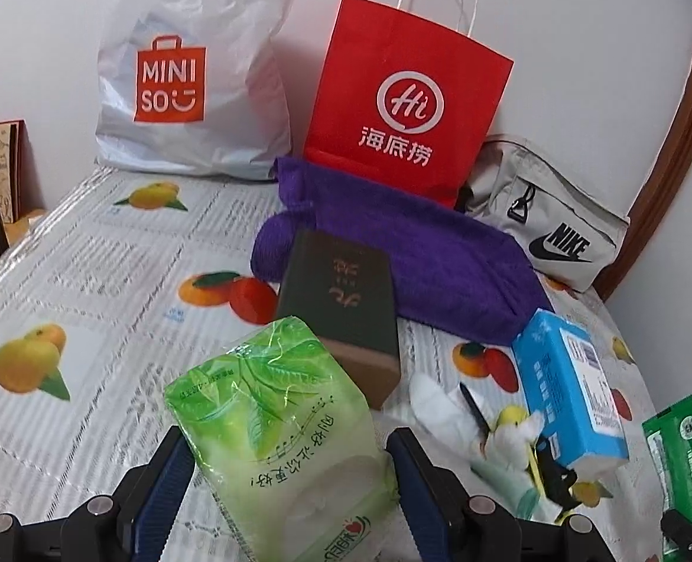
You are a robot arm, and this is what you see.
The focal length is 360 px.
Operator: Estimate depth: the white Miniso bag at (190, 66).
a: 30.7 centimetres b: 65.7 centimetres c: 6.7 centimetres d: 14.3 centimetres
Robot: a: 30.7 centimetres
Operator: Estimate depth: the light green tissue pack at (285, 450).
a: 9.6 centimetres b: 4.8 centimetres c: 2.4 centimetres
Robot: a: 9.6 centimetres
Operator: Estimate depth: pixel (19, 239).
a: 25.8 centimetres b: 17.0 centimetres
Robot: a: 25.8 centimetres
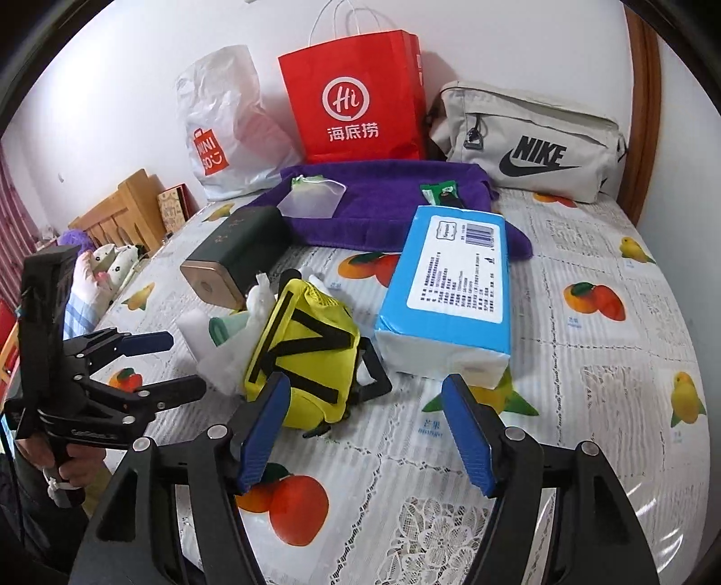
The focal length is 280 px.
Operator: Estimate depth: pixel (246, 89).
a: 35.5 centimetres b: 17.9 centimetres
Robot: a: 35.5 centimetres
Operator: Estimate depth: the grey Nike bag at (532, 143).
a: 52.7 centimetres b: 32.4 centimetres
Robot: b: 32.4 centimetres
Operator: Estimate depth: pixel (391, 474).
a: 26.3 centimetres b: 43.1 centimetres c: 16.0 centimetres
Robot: c: 16.0 centimetres
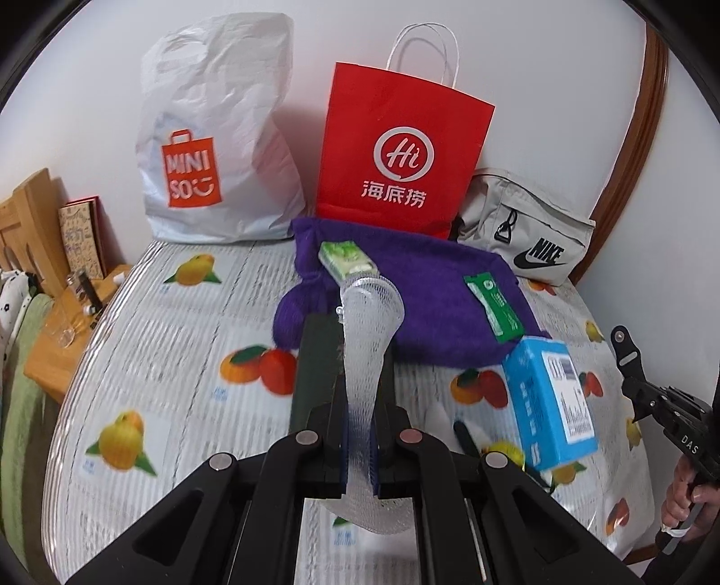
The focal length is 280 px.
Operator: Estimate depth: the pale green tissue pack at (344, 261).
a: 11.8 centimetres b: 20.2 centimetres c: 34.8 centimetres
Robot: c: 34.8 centimetres
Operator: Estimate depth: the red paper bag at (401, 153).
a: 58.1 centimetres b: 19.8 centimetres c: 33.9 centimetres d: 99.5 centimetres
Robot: c: 33.9 centimetres
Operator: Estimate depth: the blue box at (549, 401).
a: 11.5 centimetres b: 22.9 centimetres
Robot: b: 22.9 centimetres
